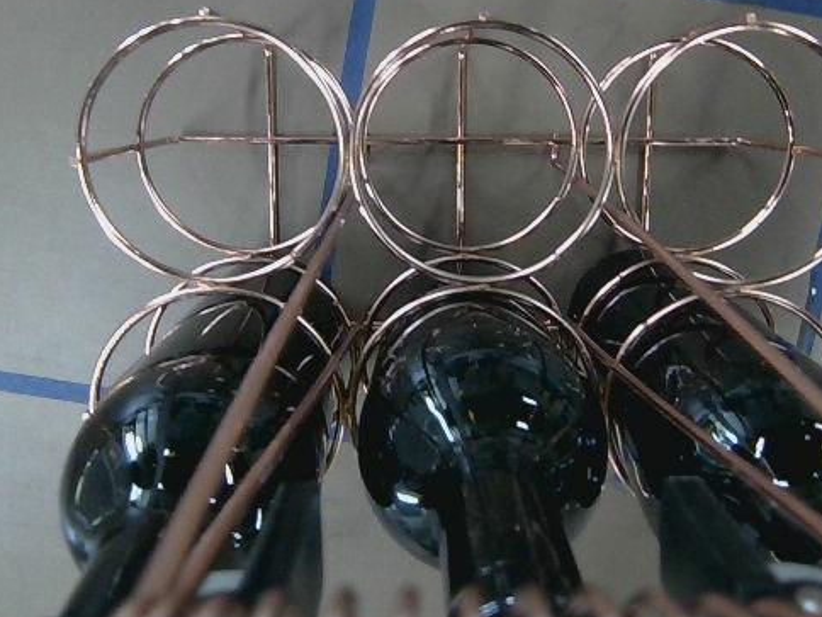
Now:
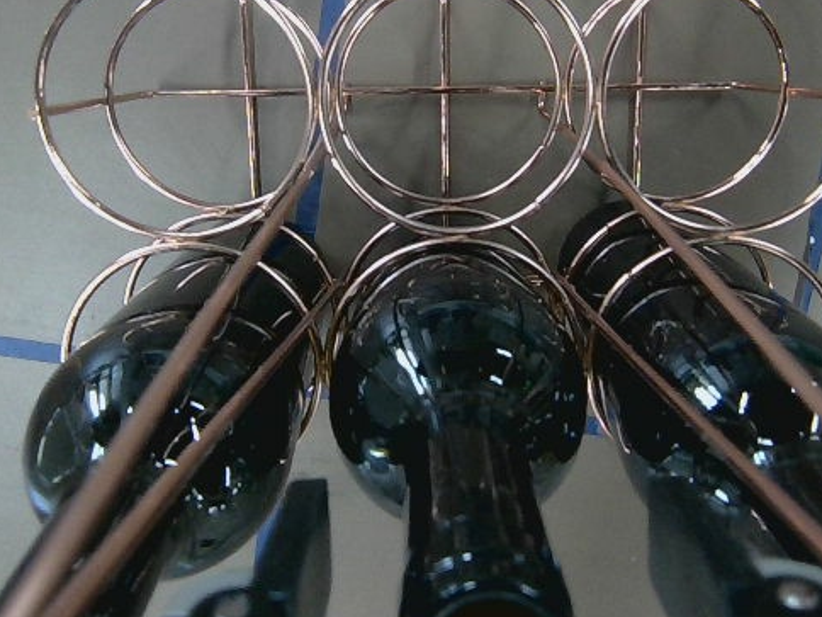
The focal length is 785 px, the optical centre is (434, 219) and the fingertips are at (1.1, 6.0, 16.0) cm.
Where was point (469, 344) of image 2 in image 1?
[495, 392]
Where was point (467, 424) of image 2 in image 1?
[498, 469]
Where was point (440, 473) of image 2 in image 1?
[476, 518]
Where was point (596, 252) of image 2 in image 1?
[608, 300]
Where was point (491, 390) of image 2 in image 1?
[518, 436]
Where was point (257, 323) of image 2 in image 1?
[283, 367]
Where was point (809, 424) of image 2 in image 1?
out of view
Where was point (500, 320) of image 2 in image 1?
[523, 368]
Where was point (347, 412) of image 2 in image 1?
[376, 456]
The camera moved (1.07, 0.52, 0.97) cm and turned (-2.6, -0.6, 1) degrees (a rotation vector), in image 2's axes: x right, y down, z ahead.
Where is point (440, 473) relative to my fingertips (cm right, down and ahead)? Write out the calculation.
In image 1: (476, 518)
Lens distortion: small
Without the rotation = (476, 518) rotated by (2.6, 0.6, -1) degrees = (488, 477)
Parallax in x = 488 - 440 = 48 px
Pixels from centre = 488 - 434 = 54 px
Depth = (focal length * move right - pixels from centre * move ahead) / parallax = (785 * 1.07 - 54 * 0.97) / 48 = (839.95 - 52.38) / 48 = 787.57 / 48 = 16.4 cm
Right of the camera = (x - centre x) * depth / focal length = (440 - 434) * 16.4 / 785 = 0.1 cm
Down from the camera = (y - centre y) * depth / focal length = (473 - 219) * 16.4 / 785 = 5.3 cm
Offset = (right, down, depth) - fingertips = (0.1, 5.3, 16.4) - (1.1, 6.0, 16.0) = (-1.0, -0.7, 0.4) cm
Would the fingertips close on that exact spot? maybe
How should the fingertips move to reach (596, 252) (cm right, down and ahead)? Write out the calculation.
In image 1: (608, 300)
Lens distortion: small
Without the rotation = (608, 300) rotated by (2.6, 0.6, -1) degrees = (617, 261)
Parallax in x = 617 - 596 = 21 px
Pixels from centre = 617 - 434 = 183 px
Depth = (focal length * move right - pixels from centre * move ahead) / parallax = (785 * 1.07 - 183 * 0.97) / 21 = (839.95 - 177.51) / 21 = 662.44 / 21 = 31.5 cm
Right of the camera = (x - centre x) * depth / focal length = (596 - 434) * 31.5 / 785 = 6.5 cm
Down from the camera = (y - centre y) * depth / focal length = (252 - 219) * 31.5 / 785 = 1.3 cm
Offset = (right, down, depth) - fingertips = (6.5, 1.3, 31.5) - (1.1, 6.0, 16.0) = (5.4, -4.7, 15.5) cm
Would the fingertips close on that exact spot? no
